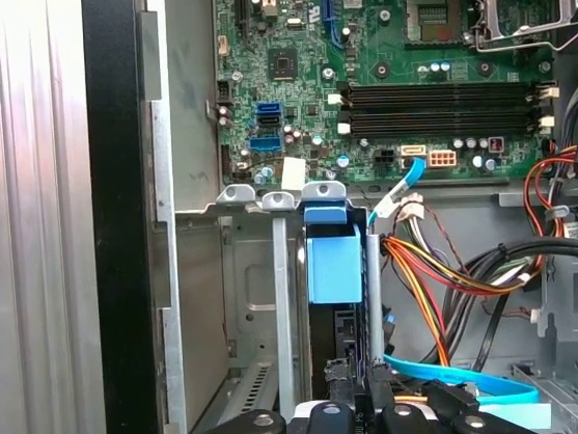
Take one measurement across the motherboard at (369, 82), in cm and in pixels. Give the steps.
True size ≈ 23.5 cm
Edge pixels: (217, 82), (549, 82)
Size in pixels = 549 - 217 = 332 px
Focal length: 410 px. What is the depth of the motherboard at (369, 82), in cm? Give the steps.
Distance = focal length · true size / size in pixels = 410 · 23.5 / 332 = 29.0 cm
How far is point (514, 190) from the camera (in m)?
0.310
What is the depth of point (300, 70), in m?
0.297
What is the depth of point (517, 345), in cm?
31.7
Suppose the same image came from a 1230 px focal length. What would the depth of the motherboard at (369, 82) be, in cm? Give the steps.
Distance = focal length · true size / size in pixels = 1230 · 23.5 / 332 = 87.1 cm
